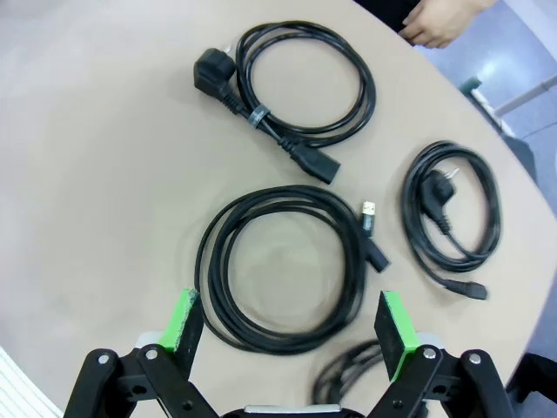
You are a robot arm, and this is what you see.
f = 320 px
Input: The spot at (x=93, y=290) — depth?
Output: 0.250 metres.
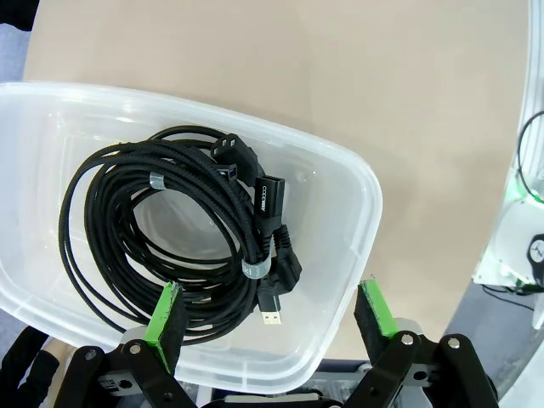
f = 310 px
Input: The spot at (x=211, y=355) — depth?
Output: 0.251 metres.
